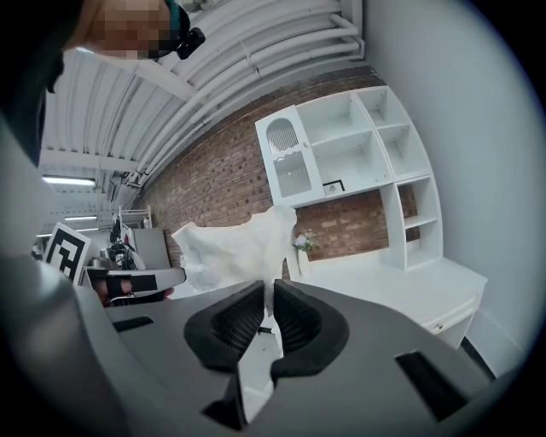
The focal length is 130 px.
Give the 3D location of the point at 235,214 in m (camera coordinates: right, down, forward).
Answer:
(-0.352, -0.009, 1.214)

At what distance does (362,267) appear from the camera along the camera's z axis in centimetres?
71.0

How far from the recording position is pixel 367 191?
2.639 feet

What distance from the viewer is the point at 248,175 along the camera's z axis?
1147 millimetres

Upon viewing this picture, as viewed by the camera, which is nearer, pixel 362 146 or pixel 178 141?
pixel 362 146

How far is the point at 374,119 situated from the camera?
675mm

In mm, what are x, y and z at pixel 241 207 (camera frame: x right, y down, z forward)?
(-296, -73, 1189)

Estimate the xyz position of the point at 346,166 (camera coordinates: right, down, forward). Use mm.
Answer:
(517, -339, 793)

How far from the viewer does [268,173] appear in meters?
0.75

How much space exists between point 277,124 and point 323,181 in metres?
0.49

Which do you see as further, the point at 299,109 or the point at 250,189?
the point at 250,189

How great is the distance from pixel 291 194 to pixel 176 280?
0.65 m

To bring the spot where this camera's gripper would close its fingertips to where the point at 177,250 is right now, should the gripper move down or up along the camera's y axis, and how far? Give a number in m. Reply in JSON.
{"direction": "down", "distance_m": 0.461}

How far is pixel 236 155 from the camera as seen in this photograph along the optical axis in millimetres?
1191

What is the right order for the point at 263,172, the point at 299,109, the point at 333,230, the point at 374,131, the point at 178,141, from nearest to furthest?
the point at 374,131 < the point at 299,109 < the point at 333,230 < the point at 263,172 < the point at 178,141

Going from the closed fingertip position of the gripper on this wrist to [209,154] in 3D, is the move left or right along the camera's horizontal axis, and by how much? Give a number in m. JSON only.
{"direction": "left", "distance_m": 0.723}

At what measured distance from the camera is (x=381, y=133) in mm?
551

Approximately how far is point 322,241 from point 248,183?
80.8 cm

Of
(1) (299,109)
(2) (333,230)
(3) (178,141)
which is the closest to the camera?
(1) (299,109)

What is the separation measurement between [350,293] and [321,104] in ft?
3.65

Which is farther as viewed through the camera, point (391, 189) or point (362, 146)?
point (362, 146)

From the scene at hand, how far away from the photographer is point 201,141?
1378mm

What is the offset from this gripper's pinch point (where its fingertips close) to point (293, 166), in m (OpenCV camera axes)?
(0.124, -0.329, 0.592)

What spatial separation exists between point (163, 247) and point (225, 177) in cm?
155.1

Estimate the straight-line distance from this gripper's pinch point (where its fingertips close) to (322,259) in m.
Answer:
0.90

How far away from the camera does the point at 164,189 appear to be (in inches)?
67.85

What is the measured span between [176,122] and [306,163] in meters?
1.44
